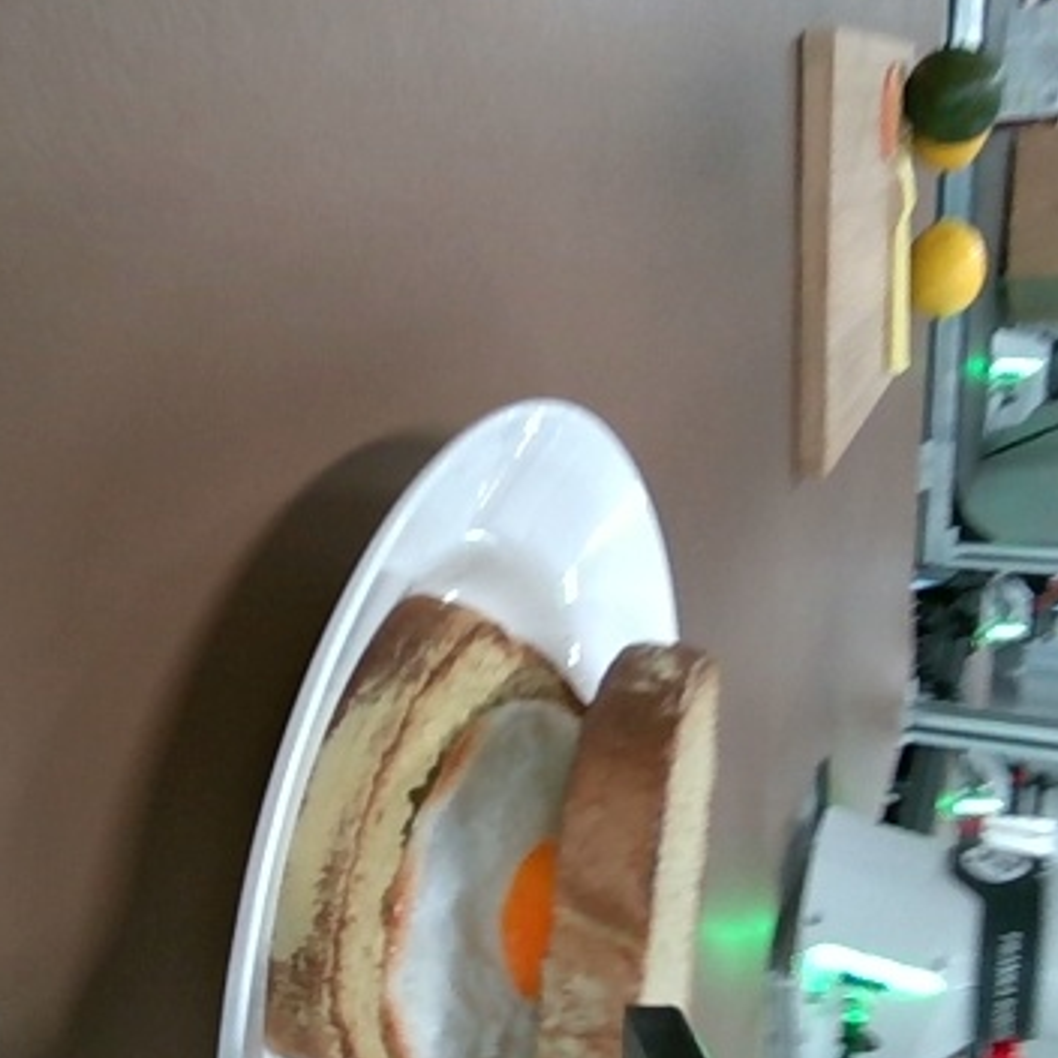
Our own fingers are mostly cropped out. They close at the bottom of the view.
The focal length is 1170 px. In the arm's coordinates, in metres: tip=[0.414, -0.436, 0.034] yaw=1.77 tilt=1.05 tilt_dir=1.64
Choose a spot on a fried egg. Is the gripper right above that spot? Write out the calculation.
Fried egg: pixel (479, 873)
Spot straight below the gripper: (96, 970)
Offset right in the image: about 0.077 m
Offset up in the image: about -0.008 m (measured in the arm's xy plane; from this camera angle, the point appears above the landing spot)
Image right, in the arm's axes = (cos(yaw), sin(yaw)) = (cos(1.77), sin(1.77)) = (-0.198, 0.980)
Image up, in the arm's axes = (-sin(yaw), cos(yaw)) = (-0.980, -0.198)
Move = offset right * image right + offset up * image up = 0.077 * (-0.198, 0.980) + (-0.008) * (-0.980, -0.198) = (-0.007, 0.077) m
New position = tip + move = (0.414, -0.436) + (-0.007, 0.077) = (0.407, -0.359) m
Length of the move = sqrt((-0.007)^2 + 0.077^2) = 0.077 m
Lined up (within 0.02 m)? 0.077 >= 0.02, so no
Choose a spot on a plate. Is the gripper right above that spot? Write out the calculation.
Plate: pixel (527, 524)
Spot straight below the gripper: (96, 970)
Offset right in the image: about 0.128 m
Offset up in the image: about 0.056 m
Image right, in the arm's axes = (cos(yaw), sin(yaw)) = (cos(1.77), sin(1.77)) = (-0.198, 0.980)
Image up, in the arm's axes = (-sin(yaw), cos(yaw)) = (-0.980, -0.198)
Move = offset right * image right + offset up * image up = 0.128 * (-0.198, 0.980) + 0.056 * (-0.980, -0.198) = (-0.080, 0.114) m
New position = tip + move = (0.414, -0.436) + (-0.080, 0.114) = (0.334, -0.322) m
Length of the move = sqrt((-0.080)^2 + 0.114^2) = 0.139 m
Lined up (within 0.02 m)? 0.139 >= 0.02, so no
